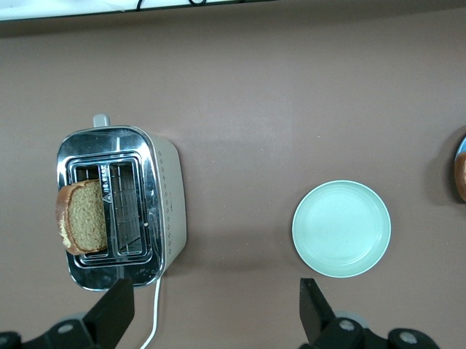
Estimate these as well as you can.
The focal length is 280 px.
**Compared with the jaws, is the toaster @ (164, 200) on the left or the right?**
Left, judging by the image.

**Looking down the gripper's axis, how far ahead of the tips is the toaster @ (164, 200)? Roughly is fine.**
0.27 metres forward.

